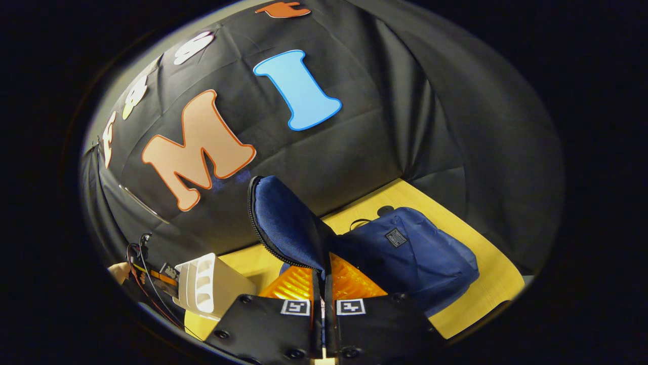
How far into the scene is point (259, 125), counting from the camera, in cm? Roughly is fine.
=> 36 centimetres
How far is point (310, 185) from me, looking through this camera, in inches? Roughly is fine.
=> 19 inches
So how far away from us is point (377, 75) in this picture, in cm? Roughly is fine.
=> 36 centimetres
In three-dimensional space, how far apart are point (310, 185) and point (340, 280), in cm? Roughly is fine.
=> 39 centimetres
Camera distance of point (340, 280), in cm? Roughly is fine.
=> 9 centimetres
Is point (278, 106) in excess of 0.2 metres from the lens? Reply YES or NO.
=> YES
